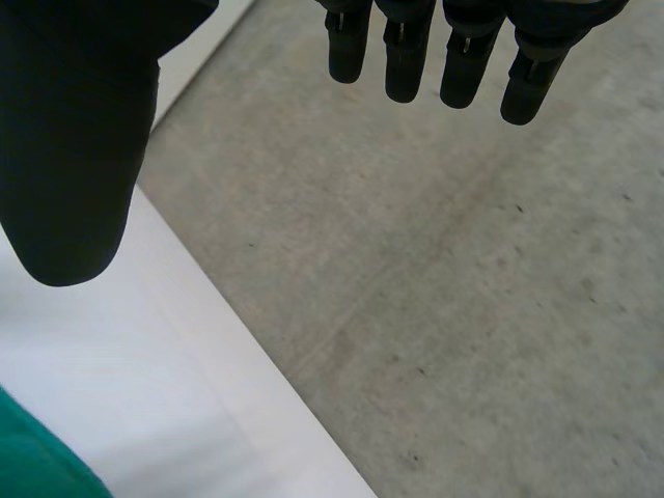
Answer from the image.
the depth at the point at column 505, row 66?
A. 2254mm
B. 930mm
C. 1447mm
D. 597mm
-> D.
